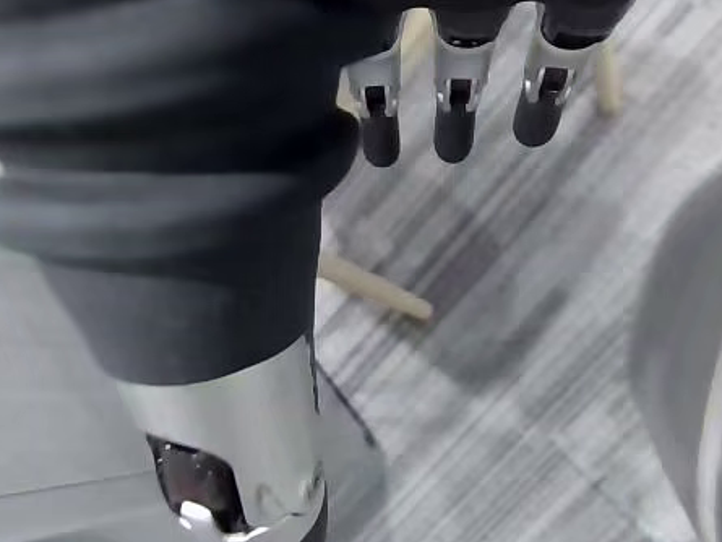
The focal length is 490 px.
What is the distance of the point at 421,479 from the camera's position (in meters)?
0.598

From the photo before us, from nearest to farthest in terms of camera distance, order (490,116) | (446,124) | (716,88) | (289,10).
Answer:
(289,10) → (446,124) → (716,88) → (490,116)

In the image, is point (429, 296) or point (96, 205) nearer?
point (96, 205)

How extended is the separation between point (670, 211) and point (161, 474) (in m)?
0.567

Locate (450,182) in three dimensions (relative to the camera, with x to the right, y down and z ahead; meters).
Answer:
(0.119, -0.117, 0.639)

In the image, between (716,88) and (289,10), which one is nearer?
(289,10)

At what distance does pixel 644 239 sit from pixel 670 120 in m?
0.137

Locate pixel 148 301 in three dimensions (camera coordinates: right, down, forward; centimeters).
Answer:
(-2.6, 0.4, 6.3)

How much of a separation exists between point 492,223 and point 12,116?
1.923 ft

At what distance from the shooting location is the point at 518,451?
21.49 inches

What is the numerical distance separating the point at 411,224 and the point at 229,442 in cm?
59.4

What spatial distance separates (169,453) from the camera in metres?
0.079

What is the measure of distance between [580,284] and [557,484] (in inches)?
8.67

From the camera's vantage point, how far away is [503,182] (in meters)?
0.602

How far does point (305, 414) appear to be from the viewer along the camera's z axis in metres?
0.085

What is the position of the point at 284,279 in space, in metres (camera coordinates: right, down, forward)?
(-0.010, 0.001, 0.068)

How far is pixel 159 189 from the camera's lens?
56 millimetres

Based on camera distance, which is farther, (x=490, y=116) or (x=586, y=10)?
(x=490, y=116)

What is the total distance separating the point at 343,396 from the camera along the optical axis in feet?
2.185

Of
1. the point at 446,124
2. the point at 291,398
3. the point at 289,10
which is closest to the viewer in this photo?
the point at 289,10

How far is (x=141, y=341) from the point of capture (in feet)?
0.218

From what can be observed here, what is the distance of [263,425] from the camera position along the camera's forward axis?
0.259 ft

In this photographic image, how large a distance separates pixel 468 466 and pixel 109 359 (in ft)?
1.865
